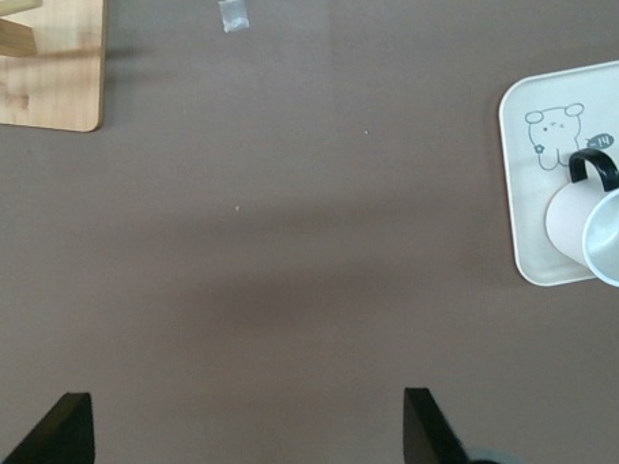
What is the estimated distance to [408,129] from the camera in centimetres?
53.2

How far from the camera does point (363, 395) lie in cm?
59.7

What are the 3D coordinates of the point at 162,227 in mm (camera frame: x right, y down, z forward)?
(-153, -5, 543)

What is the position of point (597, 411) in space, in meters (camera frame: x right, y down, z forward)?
(0.323, 0.201, 0.615)

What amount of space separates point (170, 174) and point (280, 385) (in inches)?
10.22

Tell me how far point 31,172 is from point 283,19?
0.978ft

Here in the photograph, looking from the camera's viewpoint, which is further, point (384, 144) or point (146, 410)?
point (146, 410)

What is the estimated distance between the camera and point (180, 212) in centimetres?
54.1

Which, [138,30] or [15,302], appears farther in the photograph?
[15,302]

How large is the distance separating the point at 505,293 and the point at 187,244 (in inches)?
13.50

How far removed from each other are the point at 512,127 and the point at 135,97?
38.0 centimetres

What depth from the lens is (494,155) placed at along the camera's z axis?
21.37 inches

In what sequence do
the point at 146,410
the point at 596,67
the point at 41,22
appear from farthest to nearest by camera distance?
1. the point at 146,410
2. the point at 596,67
3. the point at 41,22

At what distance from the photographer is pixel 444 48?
1.690 feet

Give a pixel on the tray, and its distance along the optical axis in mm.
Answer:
(525, 197), 553 mm

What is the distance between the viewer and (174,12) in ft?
1.622

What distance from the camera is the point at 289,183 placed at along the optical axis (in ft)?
1.768

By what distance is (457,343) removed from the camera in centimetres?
58.8
